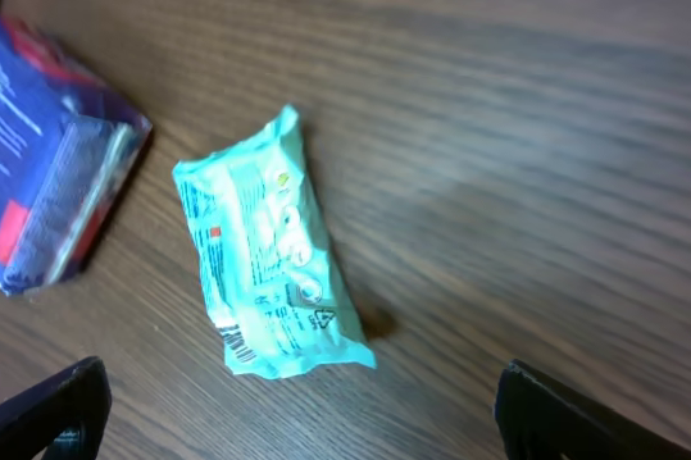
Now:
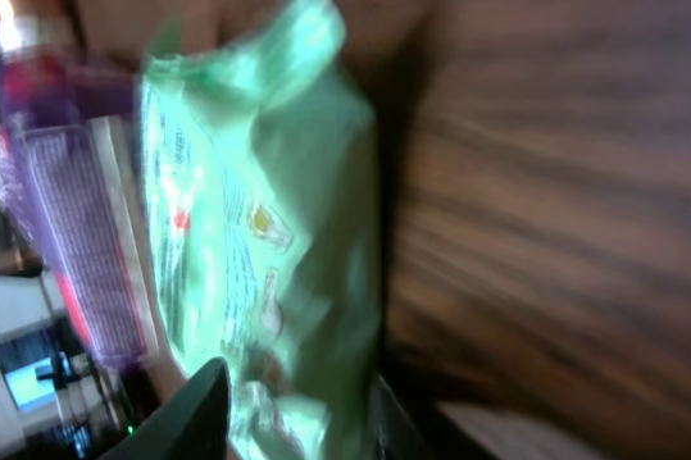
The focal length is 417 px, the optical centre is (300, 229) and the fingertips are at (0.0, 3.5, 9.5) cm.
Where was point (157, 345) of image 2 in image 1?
[51, 280]
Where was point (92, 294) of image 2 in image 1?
[40, 229]
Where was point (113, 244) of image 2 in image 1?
[79, 200]
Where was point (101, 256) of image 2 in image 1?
[66, 207]
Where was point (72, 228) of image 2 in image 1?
[63, 181]
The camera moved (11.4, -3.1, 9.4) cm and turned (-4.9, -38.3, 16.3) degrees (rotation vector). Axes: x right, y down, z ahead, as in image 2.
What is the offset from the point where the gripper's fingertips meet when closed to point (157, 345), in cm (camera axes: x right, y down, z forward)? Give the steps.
Match in image 1: (51, 280)
Lens distortion: small
Corrected for the turn = (51, 280) rotated by (4.9, 38.3, -16.3) degrees = (368, 260)
Shift in x = 368 - 157 = 211 px
Pixels from centre = 368 - 300 = 68 px
Depth = (focal length · move right - pixels from centre · move ahead) / shift = (417 · 11.4 - 68 · 9.4) / 211 = (4753.8 - 639.2) / 211 = 4114.6 / 211 = 19.5 cm
Right of the camera = (x - centre x) · depth / focal length = (157 - 300) · 19.5 / 417 = -6.7 cm
Down from the camera = (y - centre y) · depth / focal length = (345 - 229) · 19.5 / 417 = 5.4 cm
Offset = (right, down, depth) - fingertips = (-6.7, 5.4, 19.5) - (0.0, 3.5, 9.5) = (-6.7, 1.9, 10.0) cm
If I closed now, would that point be between the fingertips? no
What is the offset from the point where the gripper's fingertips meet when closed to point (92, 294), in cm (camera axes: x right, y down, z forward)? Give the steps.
Match in image 1: (40, 229)
Lens distortion: small
Corrected for the turn = (40, 229) rotated by (4.9, 38.3, -16.3) degrees = (347, 220)
Shift in x = 347 - 92 = 255 px
Pixels from centre = 347 - 300 = 47 px
Depth = (focal length · move right - pixels from centre · move ahead) / shift = (417 · 11.4 - 47 · 9.4) / 255 = (4753.8 - 441.8) / 255 = 4312 / 255 = 16.9 cm
Right of the camera = (x - centre x) · depth / focal length = (92 - 300) · 16.9 / 417 = -8.4 cm
Down from the camera = (y - centre y) · depth / focal length = (294 - 229) · 16.9 / 417 = 2.6 cm
Offset = (right, down, depth) - fingertips = (-8.4, 2.6, 16.9) - (0.0, 3.5, 9.5) = (-8.4, -0.9, 7.4) cm
If I closed now, would that point be between the fingertips? no
